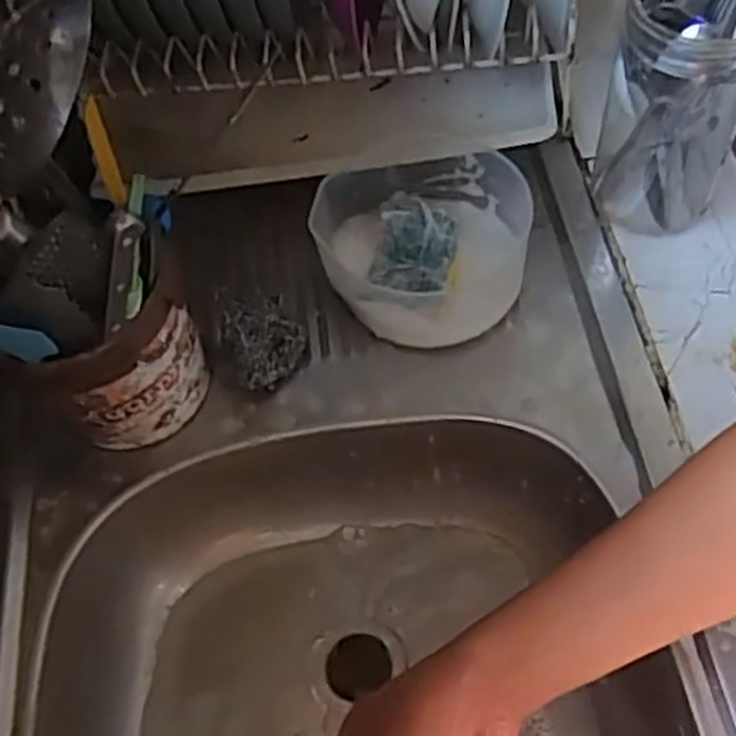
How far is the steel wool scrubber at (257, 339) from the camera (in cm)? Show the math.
Edge pixels: (261, 295), (261, 394)
True size ≈ 6.9 cm
Size in the image = 394 - 295 = 99 px
Focal length ≈ 840 px
Distance = focal length · true size / size in the image = 840 · 6.9 / 99 = 58.5 cm
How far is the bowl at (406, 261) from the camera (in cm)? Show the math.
Edge pixels: (307, 223), (532, 223)
True size ≈ 16.0 cm
Size in the image = 532 - 307 = 225 px
Distance = focal length · true size / size in the image = 840 · 16.0 / 225 = 59.7 cm
